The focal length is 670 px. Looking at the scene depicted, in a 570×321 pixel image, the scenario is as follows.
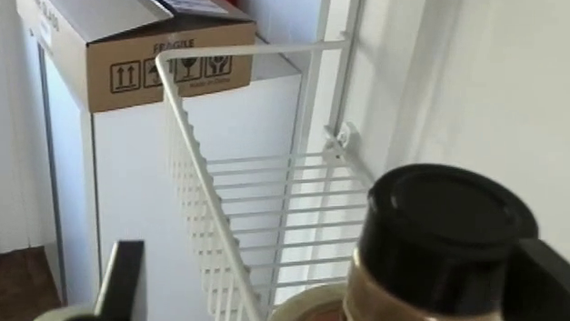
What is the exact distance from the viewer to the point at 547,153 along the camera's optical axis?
0.958ft

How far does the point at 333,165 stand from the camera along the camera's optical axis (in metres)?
0.438

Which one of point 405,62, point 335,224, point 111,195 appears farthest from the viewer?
point 111,195

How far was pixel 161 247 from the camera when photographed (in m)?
1.153

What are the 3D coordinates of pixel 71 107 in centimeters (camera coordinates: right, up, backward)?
(-33.7, 8.4, -102.3)

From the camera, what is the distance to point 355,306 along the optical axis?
190mm

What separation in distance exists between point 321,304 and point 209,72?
0.790 meters

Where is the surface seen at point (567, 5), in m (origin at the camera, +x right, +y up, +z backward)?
(0.108, 0.059, -0.275)

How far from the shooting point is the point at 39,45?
116.2cm

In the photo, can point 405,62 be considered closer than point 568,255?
No

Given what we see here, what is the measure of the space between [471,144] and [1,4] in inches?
50.35

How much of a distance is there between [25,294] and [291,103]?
927 millimetres

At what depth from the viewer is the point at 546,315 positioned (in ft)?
0.483

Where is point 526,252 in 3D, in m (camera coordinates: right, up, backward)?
(0.054, -0.021, -0.157)

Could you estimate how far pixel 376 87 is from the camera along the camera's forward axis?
39.2 centimetres

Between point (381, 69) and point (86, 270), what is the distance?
3.085ft

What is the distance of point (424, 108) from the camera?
36.0cm

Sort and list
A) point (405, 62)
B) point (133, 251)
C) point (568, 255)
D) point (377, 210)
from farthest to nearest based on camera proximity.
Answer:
1. point (405, 62)
2. point (568, 255)
3. point (377, 210)
4. point (133, 251)

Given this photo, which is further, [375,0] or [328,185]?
[328,185]

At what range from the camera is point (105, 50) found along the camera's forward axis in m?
0.914

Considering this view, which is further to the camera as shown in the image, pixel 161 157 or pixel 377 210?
pixel 161 157

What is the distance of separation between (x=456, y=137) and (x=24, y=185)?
1.466 m

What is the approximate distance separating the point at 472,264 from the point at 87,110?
0.862 meters
